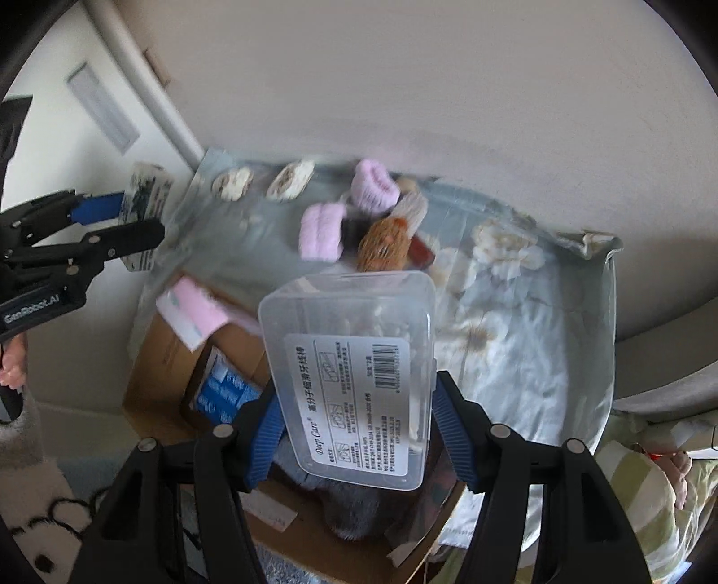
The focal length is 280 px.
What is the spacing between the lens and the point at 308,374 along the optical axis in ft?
0.319

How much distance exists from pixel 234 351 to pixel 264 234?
0.539 feet

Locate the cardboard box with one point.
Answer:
(157, 354)

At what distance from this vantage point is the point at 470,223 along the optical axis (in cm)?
32.9

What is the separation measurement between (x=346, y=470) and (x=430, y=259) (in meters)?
0.252

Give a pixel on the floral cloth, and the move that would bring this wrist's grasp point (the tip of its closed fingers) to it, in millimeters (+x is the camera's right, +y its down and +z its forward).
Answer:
(539, 350), offset (204, 22, 129)

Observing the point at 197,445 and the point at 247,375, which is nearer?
the point at 197,445

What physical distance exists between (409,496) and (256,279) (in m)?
0.307

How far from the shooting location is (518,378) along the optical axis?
0.830ft

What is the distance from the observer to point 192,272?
347 mm

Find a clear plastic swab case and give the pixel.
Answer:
(355, 377)

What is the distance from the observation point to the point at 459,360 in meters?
0.270

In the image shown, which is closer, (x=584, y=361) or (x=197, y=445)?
(x=197, y=445)

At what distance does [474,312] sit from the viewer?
0.287 m

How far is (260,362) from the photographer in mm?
291

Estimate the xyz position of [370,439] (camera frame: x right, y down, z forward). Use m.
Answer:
(0.005, 0.056, 0.099)

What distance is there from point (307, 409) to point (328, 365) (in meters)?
0.024

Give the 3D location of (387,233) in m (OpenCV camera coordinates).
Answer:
(0.031, -0.068, 0.285)

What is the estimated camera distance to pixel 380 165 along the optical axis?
32.8 cm

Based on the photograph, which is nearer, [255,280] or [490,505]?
[490,505]
